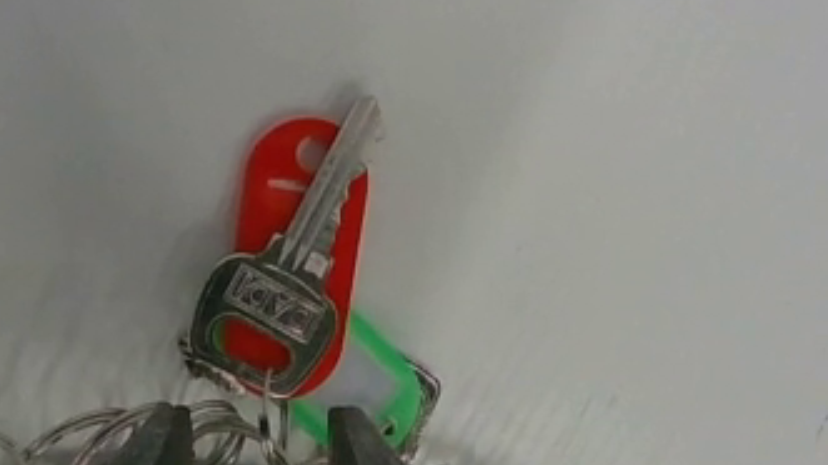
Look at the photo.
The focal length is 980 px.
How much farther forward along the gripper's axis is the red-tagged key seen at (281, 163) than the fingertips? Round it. The red-tagged key seen at (281, 163) is 4 cm ahead.
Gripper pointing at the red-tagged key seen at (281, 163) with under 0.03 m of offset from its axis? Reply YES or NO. YES
